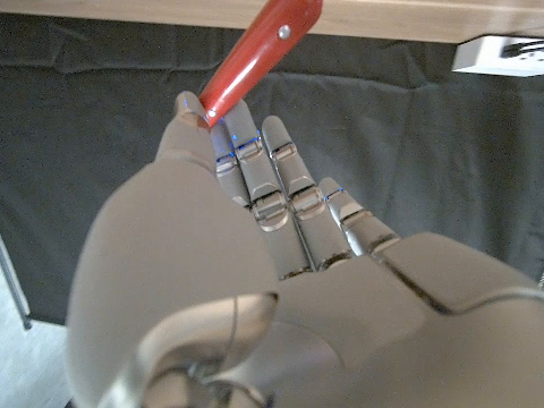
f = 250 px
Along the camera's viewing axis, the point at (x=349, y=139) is 56 centimetres out.
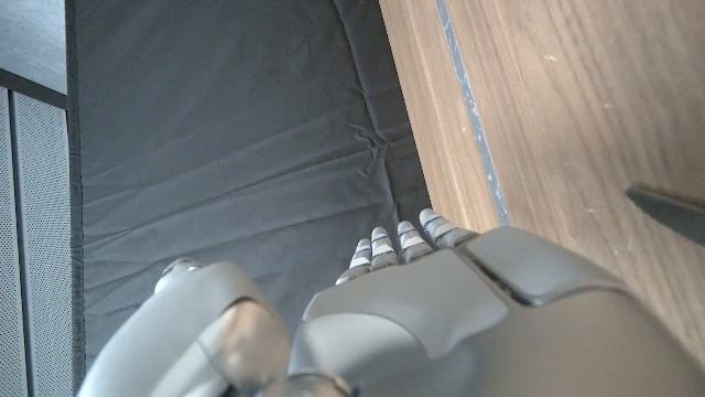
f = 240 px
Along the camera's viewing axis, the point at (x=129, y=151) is 62 centimetres out.
